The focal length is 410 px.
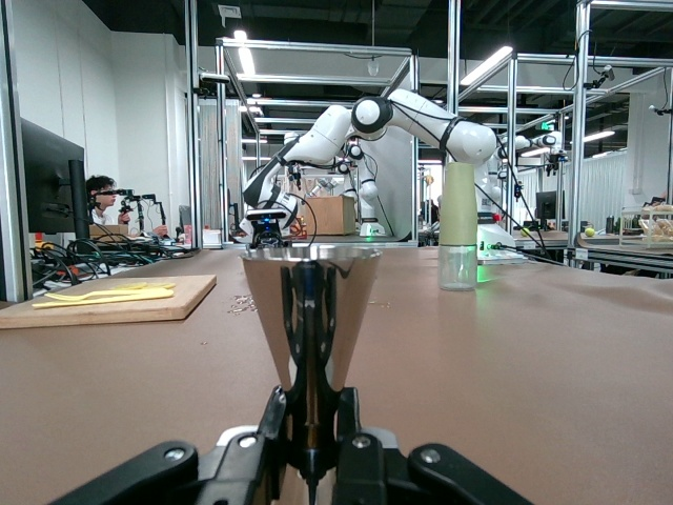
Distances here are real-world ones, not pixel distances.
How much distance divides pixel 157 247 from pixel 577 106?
6.427 ft

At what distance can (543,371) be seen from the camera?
346mm

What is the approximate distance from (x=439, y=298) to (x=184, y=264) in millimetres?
851

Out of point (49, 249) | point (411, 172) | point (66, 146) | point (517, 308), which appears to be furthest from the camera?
point (411, 172)

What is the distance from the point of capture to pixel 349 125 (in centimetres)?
136.2

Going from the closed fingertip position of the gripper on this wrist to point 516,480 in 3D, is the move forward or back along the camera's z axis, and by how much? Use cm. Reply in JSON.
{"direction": "forward", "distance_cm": 3.7}

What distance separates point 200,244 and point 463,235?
138.1 cm

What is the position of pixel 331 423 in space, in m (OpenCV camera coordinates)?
(-0.003, 0.057, 0.139)

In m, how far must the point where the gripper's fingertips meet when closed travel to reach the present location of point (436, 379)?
0.194

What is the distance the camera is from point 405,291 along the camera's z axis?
74.3 cm

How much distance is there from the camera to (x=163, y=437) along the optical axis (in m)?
0.245

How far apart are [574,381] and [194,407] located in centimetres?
29.4

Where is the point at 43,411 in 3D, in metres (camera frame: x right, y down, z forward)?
(-0.205, 0.107, 0.280)

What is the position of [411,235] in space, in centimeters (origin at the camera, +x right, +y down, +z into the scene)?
(45.3, -13.8, 257.7)

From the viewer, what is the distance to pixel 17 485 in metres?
0.202

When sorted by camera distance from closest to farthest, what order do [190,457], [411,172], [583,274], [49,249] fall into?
1. [190,457]
2. [583,274]
3. [49,249]
4. [411,172]

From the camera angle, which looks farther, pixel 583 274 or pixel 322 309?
pixel 583 274

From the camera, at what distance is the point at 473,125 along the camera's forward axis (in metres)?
1.058

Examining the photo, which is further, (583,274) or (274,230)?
(274,230)

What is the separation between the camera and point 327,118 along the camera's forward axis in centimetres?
136.4

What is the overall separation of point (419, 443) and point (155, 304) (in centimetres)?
43.4

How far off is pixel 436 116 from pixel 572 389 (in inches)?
37.54

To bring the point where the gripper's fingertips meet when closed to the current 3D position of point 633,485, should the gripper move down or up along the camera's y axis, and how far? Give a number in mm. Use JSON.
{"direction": "down", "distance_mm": 49}

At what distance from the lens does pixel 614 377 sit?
0.331m

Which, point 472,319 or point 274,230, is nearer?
point 472,319

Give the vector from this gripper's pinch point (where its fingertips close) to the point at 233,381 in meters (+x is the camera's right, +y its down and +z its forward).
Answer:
(-0.076, 0.039, 0.166)

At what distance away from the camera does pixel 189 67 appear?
1.718 m
